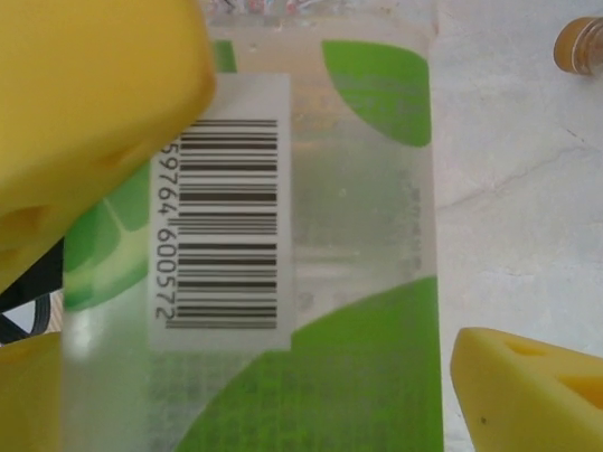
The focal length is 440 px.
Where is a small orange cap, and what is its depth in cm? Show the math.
Pixel: (586, 44)
Edges: (581, 75), (593, 17)
Size in the image = √((593 - 581)² + (75 - 17)²) = 59 px
Actual size ≈ 4.1 cm
Depth = focal length × actual size / size in the image = 440 × 4.1 / 59 = 30.6 cm
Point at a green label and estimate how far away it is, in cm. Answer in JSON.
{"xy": [376, 365], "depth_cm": 6.2}
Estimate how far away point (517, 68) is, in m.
0.39
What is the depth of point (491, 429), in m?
0.08
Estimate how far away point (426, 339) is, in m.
0.07
